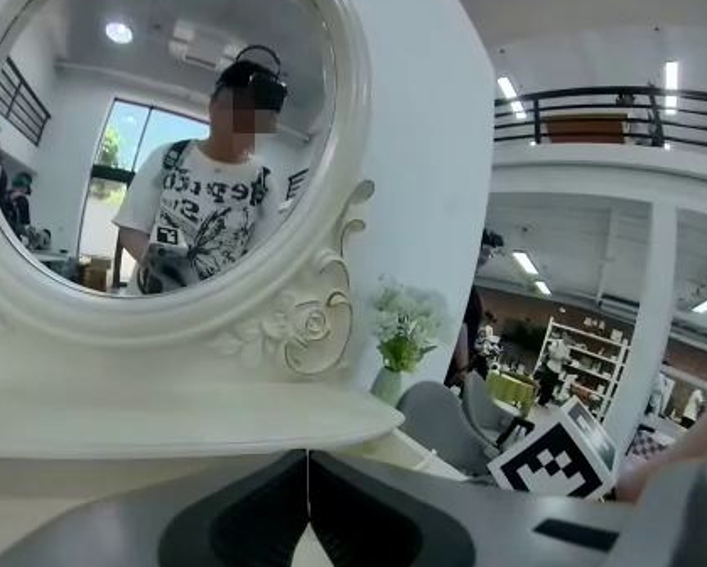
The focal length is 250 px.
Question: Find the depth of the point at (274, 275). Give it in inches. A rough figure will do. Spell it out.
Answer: Twelve inches.

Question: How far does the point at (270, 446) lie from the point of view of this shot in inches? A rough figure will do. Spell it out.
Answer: Eight inches.

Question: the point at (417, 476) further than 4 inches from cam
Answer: No.

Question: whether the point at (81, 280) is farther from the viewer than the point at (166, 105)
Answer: No.

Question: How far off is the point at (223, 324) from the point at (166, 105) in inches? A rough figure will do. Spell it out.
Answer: Eleven inches.

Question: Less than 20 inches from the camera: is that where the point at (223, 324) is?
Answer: Yes.

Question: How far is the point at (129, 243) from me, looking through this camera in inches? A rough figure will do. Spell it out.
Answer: Nine inches.

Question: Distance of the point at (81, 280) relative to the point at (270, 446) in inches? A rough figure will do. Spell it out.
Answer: Eleven inches.

